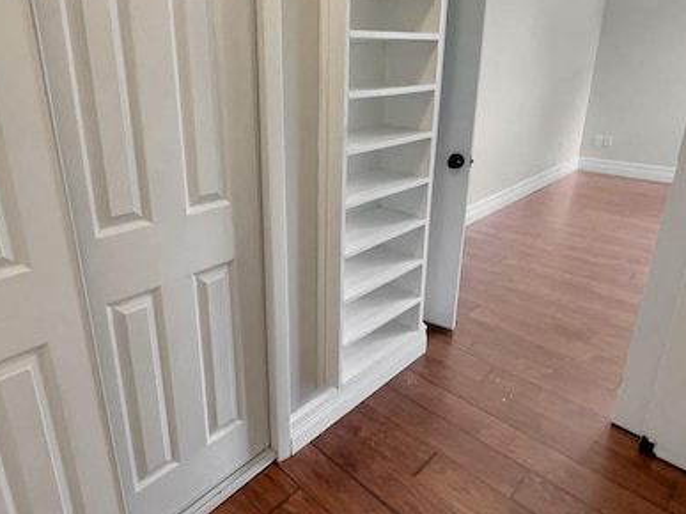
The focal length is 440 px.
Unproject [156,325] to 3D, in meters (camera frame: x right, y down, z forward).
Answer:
(-0.52, 0.18, 1.17)

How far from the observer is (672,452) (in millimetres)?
1831

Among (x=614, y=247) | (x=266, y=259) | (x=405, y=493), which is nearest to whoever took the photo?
(x=266, y=259)

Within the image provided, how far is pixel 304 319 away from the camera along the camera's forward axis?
63.3 inches

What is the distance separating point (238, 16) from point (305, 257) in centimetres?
79

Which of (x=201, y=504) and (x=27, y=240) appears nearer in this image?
(x=27, y=240)

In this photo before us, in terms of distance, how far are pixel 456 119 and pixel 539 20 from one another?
9.37 feet

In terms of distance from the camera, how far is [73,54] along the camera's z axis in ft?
2.66

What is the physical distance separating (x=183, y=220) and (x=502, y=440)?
1503mm

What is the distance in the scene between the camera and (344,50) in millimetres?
1245

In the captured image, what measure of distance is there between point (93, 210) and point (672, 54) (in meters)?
6.24

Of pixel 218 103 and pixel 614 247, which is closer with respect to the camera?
pixel 218 103

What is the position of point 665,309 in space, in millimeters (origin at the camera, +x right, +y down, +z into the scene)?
(1115, 162, 1744)

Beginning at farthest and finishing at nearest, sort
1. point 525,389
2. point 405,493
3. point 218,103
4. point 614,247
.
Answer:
point 614,247
point 525,389
point 405,493
point 218,103

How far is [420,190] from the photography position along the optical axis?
1973 millimetres

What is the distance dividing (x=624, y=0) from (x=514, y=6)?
252 centimetres

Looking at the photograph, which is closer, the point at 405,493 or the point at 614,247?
the point at 405,493

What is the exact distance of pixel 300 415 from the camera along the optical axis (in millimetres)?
1748

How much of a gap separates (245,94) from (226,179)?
24cm

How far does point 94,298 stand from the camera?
101cm

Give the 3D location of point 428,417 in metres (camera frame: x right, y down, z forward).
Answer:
(0.33, 0.64, 1.97)

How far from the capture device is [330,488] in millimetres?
1637

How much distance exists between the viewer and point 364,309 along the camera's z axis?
205 cm
